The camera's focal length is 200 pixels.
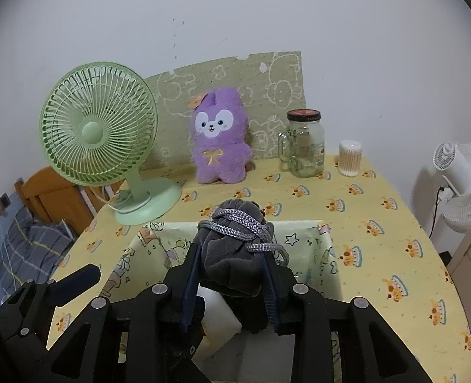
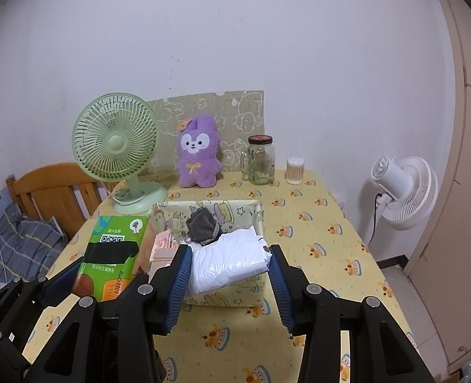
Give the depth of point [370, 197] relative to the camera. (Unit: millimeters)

~787 mm

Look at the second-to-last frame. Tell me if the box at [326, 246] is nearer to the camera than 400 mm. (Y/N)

Y

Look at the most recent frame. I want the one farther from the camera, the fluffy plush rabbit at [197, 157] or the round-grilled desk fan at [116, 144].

the fluffy plush rabbit

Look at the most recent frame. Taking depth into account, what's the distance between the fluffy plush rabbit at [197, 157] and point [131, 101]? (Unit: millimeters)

~265 mm

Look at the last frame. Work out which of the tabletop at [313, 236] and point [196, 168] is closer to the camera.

the tabletop at [313, 236]

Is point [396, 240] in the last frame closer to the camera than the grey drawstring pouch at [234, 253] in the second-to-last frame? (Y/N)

N

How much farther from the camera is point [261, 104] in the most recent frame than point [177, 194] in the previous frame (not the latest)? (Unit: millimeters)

168 mm

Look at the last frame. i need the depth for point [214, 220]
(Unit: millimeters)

~340 mm

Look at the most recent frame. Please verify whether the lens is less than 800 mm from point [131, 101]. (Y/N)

Y

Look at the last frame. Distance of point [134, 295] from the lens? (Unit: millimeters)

~68 mm

